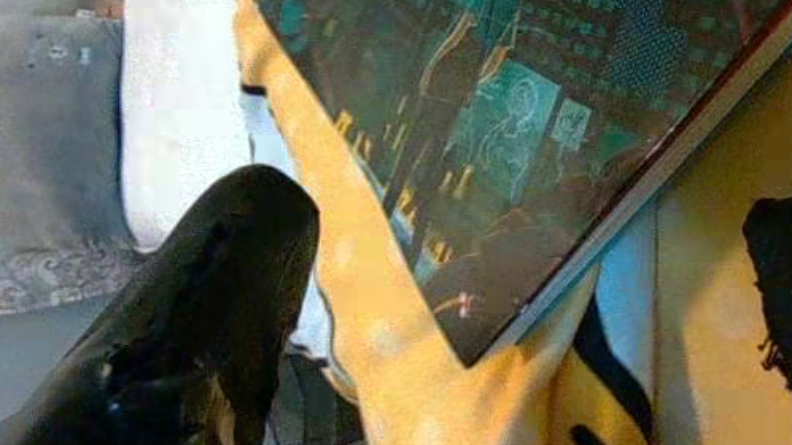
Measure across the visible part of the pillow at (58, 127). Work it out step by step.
Physical span ≈ 45.7 cm
Edge pixels: (58, 18), (58, 304)
Span in pixels = 304 − 18 = 286 px
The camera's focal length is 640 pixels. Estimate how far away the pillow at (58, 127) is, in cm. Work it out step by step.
Depth = focal length × physical span ÷ span in pixels = 640 × 45.7 ÷ 286 = 102.3 cm
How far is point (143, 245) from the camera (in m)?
0.963
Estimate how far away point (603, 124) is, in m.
0.112
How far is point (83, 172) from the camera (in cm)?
100.2
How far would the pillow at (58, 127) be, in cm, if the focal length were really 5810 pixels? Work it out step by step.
Depth = focal length × physical span ÷ span in pixels = 5810 × 45.7 ÷ 286 = 928.4 cm
